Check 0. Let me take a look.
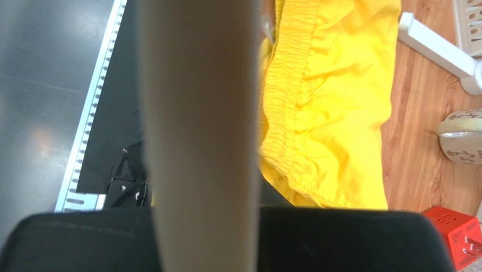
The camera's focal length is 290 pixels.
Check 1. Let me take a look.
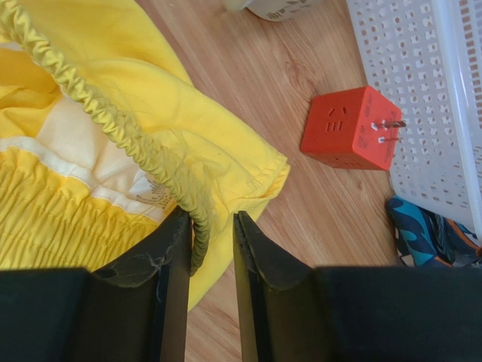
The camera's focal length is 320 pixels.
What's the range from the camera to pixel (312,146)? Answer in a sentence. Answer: The camera depth at pixel (312,146) is 0.307 m.
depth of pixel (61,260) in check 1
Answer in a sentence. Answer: The camera sees pixel (61,260) in check 1 at a depth of 0.160 m.
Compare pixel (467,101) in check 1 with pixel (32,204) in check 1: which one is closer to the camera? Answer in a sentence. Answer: Looking at pixel (467,101) in check 1 and pixel (32,204) in check 1, the camera sits closer to pixel (32,204) in check 1.
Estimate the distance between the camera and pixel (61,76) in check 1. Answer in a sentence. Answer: The distance between the lens and pixel (61,76) in check 1 is 0.118 m.
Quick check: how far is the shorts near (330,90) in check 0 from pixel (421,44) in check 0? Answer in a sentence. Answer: The distance of the shorts near (330,90) in check 0 from pixel (421,44) in check 0 is about 0.191 m.
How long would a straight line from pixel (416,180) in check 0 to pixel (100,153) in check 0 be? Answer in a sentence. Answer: The direct distance between pixel (416,180) in check 0 and pixel (100,153) in check 0 works out to 0.459 m.
